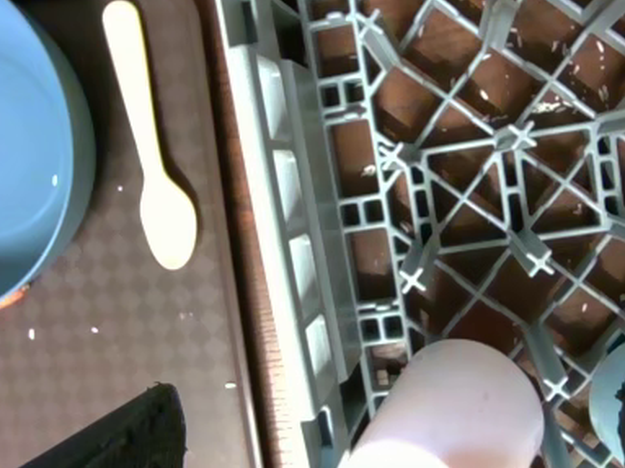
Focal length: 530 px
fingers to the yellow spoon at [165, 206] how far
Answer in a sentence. From the end effector fingertips to the yellow spoon at [165, 206] it is 26.9 centimeters.
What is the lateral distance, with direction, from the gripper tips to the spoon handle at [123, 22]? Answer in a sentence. The side offset from the fingertips to the spoon handle at [123, 22] works out to 16.0 centimeters left.
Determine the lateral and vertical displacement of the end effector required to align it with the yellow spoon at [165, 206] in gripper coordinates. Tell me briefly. You'd move 13.8 centimeters left and 4.7 centimeters down.
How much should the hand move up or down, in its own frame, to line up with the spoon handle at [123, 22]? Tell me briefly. It's 5.6 centimeters up in the gripper's frame.
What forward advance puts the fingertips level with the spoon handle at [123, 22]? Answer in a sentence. Depth-wise, along the approach, the spoon handle at [123, 22] lies in front of the fingers by 26.0 centimeters.
